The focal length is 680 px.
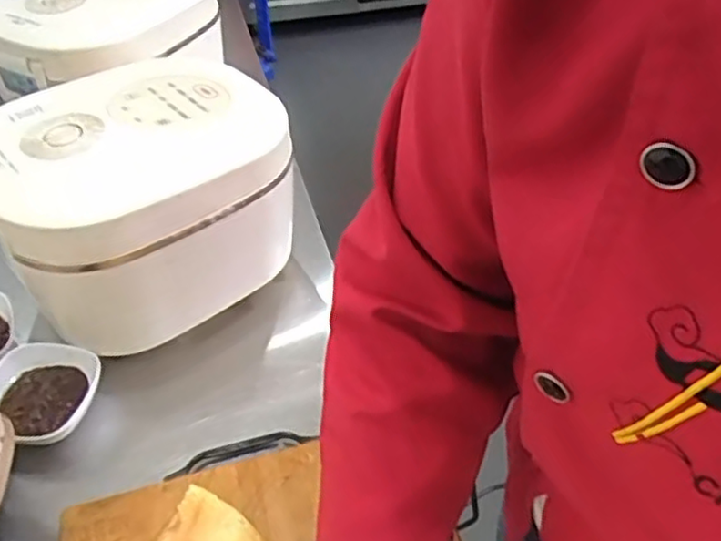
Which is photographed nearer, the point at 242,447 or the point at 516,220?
the point at 516,220

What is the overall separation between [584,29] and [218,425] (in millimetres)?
535

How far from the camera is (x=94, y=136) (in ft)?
1.960

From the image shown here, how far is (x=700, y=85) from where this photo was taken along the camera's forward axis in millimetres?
162

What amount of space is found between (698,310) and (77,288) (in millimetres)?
511

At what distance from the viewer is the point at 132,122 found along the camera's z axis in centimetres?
62.2

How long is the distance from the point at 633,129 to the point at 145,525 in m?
0.508

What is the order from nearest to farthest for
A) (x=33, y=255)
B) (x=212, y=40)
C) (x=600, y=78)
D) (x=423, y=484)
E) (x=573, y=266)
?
(x=600, y=78), (x=573, y=266), (x=423, y=484), (x=33, y=255), (x=212, y=40)

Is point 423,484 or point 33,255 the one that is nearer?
point 423,484

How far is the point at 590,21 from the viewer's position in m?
0.193

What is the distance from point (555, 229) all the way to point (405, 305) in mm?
146

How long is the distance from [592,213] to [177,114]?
0.513 m

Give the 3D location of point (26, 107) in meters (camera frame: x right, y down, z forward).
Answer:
(-0.312, -0.153, 0.635)

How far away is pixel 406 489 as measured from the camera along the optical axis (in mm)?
367

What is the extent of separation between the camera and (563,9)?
0.198 meters

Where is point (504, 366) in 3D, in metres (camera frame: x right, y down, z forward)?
(0.085, 0.056, 0.405)

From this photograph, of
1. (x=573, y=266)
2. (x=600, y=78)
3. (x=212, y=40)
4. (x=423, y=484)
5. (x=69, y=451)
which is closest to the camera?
(x=600, y=78)

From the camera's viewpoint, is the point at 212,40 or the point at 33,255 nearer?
the point at 33,255

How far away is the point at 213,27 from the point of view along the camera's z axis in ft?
2.907

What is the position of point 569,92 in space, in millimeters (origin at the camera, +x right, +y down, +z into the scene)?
(63, -54, 201)

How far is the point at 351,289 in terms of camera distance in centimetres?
37.2

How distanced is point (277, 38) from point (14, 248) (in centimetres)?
240.5

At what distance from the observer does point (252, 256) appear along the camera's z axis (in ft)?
2.226
